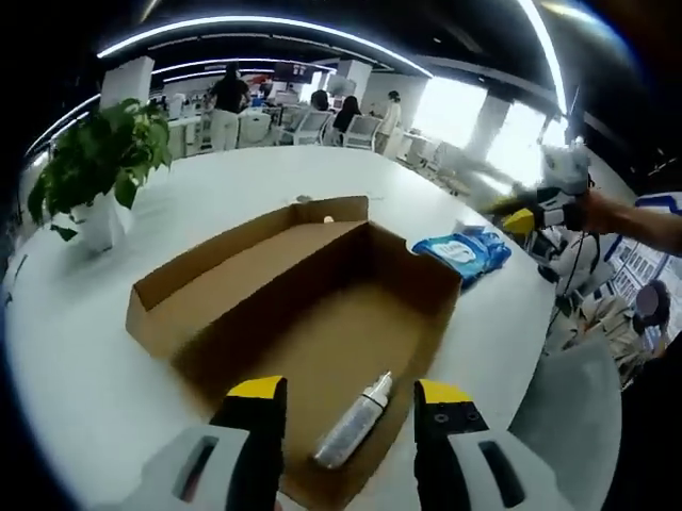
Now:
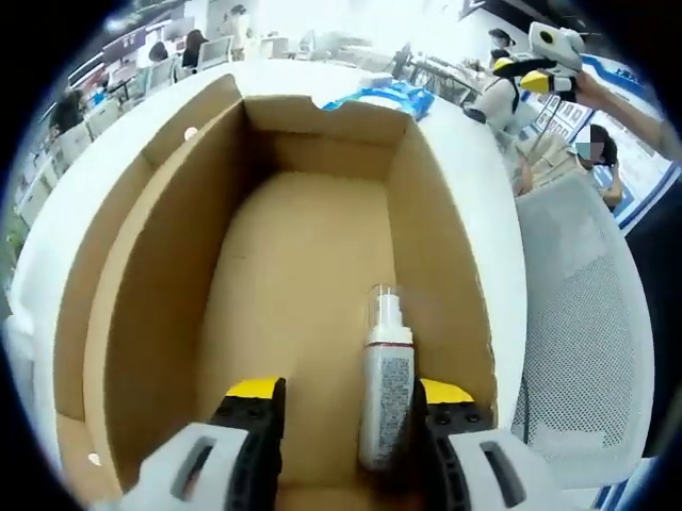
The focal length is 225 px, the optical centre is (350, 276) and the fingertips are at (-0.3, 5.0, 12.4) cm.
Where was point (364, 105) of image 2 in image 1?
[435, 260]
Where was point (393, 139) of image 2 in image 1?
[445, 292]
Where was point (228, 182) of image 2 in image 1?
[335, 271]
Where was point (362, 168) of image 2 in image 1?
[421, 301]
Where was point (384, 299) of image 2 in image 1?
[383, 377]
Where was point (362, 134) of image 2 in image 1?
[428, 279]
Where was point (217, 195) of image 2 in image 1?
[328, 275]
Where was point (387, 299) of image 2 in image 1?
[384, 378]
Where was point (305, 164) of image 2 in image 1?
[387, 283]
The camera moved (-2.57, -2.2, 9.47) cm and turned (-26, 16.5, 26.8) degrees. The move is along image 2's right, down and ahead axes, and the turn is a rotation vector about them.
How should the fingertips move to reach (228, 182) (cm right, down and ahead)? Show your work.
In image 1: (335, 271)
Lens distortion: too large to triangulate
Depth by eye ≈ 16.1 cm
Right of the camera ≈ -10.5 cm
Down from the camera ≈ -8.1 cm
Offset = (right, down, depth) - fingertips = (-10.5, -8.1, 16.1) - (-0.3, 5.0, 12.4) = (-10.2, -13.1, 3.7) cm
Would closing now pinch that exact spot? no
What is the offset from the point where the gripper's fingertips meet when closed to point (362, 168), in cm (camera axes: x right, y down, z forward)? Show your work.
In image 1: (421, 301)
Lens distortion: too large to triangulate
Depth by eye ≈ 21.1 cm
Right of the camera ≈ 1.2 cm
Down from the camera ≈ -11.1 cm
Offset = (right, down, depth) - fingertips = (1.2, -11.1, 21.1) - (-0.3, 5.0, 12.4) = (1.5, -16.1, 8.7) cm
Would closing now pinch that exact spot? no
